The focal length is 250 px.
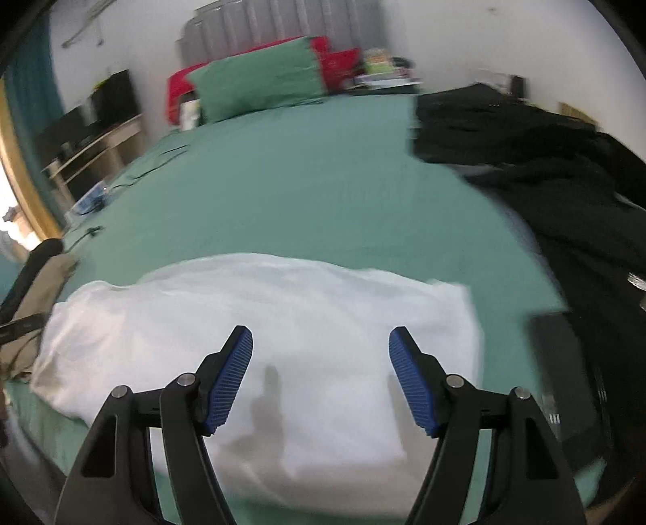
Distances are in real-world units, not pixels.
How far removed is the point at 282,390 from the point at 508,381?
0.178 m

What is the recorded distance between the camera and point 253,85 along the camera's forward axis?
2.763ft

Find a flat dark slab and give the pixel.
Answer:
[565, 364]

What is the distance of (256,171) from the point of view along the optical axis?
453 mm

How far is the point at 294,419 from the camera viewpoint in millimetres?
142

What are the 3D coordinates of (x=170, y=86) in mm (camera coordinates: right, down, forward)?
(-888, -1066, 953)

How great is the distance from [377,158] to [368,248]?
9.59 inches

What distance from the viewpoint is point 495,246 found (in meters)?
0.238

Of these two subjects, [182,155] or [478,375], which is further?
[182,155]

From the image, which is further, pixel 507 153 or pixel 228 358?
pixel 507 153

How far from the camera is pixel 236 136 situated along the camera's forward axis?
0.687 meters

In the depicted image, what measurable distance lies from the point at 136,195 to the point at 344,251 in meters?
0.638

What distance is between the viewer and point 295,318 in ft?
0.638

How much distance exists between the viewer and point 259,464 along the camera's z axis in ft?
0.396

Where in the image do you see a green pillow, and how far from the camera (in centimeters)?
(259, 87), 84.7 centimeters

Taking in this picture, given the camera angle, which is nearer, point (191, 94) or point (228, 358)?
point (228, 358)

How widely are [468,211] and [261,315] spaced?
0.929 feet

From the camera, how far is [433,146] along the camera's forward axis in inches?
14.55

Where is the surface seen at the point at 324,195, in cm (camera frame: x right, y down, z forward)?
(0.2, -10.5, 35.1)
